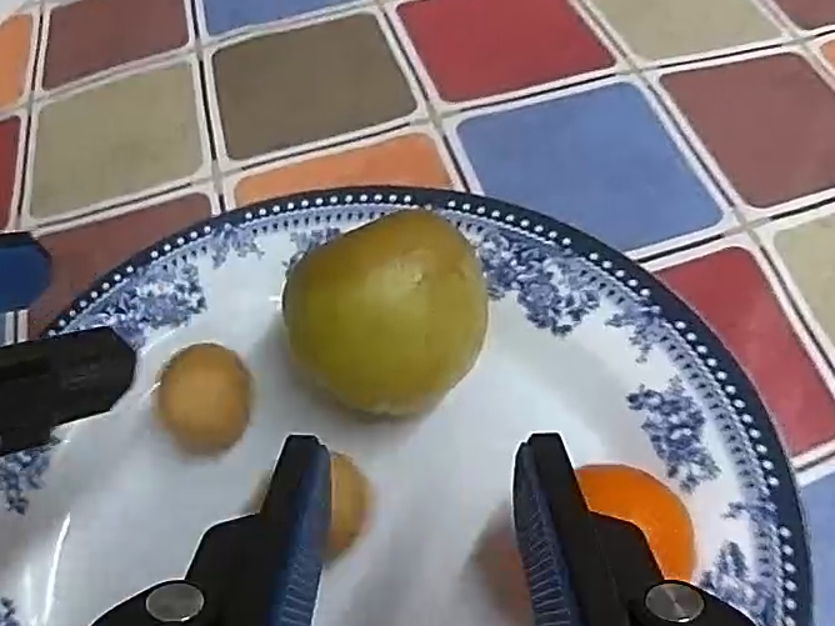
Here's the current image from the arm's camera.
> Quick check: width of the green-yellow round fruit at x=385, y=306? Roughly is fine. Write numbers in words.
Two inches
